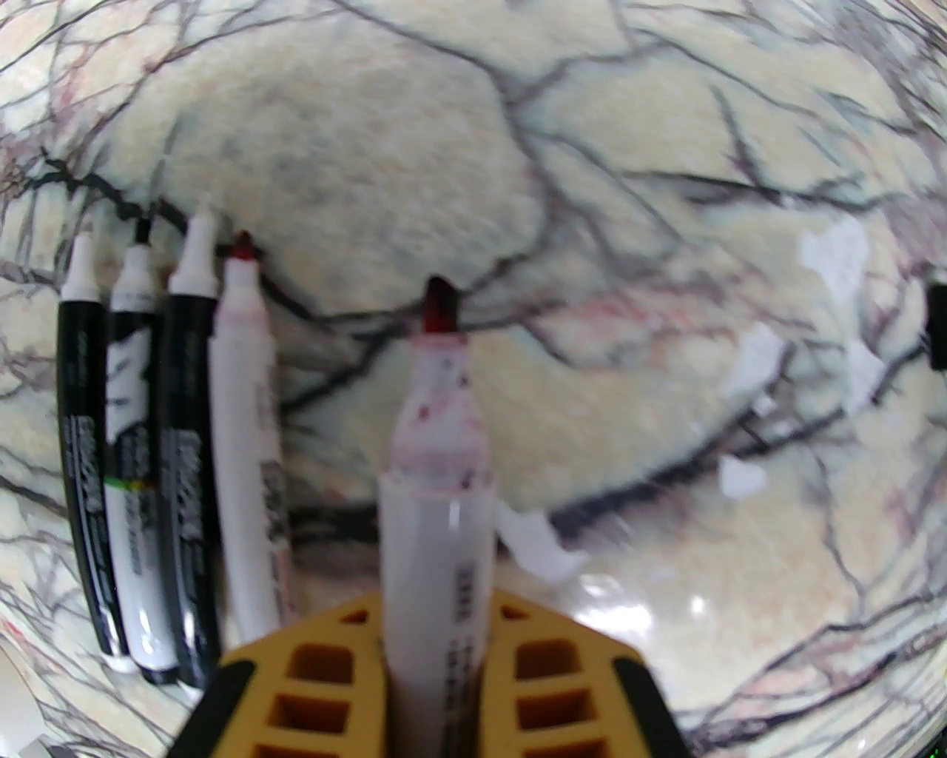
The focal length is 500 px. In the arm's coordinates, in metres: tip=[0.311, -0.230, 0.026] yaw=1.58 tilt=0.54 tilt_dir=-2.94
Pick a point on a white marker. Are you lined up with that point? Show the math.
White marker: pixel (436, 534)
Where the gripper would land: (414, 562)
Error right in the picture ≈ 0.008 m
Error up in the picture ≈ 0.024 m
Picture right, in the arm's axes = (cos(yaw), sin(yaw)) = (cos(1.58), sin(1.58)) = (-0.009, 1.000)
Picture up, in the arm's axes = (-sin(yaw), cos(yaw)) = (-1.000, -0.009)
Move = error right × picture right + error up × picture up = 0.008 × (-0.009, 1.000) + 0.024 × (-1.000, -0.009) = (-0.024, 0.008) m
Goal = tip + move = (0.311, -0.230) + (-0.024, 0.008) = (0.287, -0.222) m
Distance to move = √((-0.024)² + 0.008²) = 0.025 m
Lined up (within 0.02 m)? 0.025 ≥ 0.02, so no
